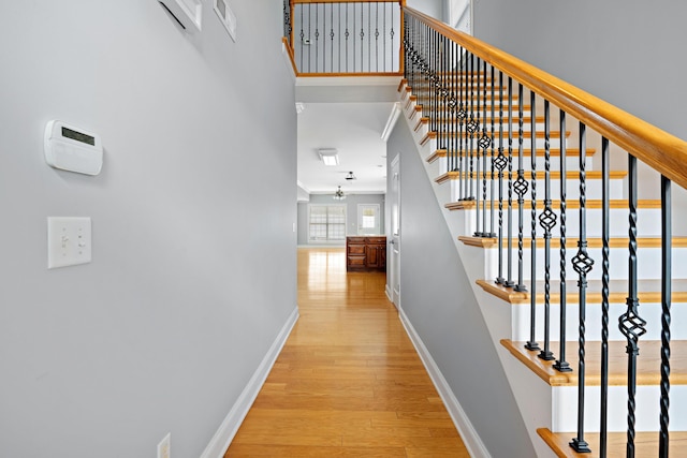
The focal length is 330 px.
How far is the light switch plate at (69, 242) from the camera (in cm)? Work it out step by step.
Edges: (68, 216), (68, 266)
Real span: about 11.6 cm
Apparent span = 266 - 216 = 50 px
Depth = focal length * real span / apparent span = 330 * 11.6 / 50 = 76.6 cm
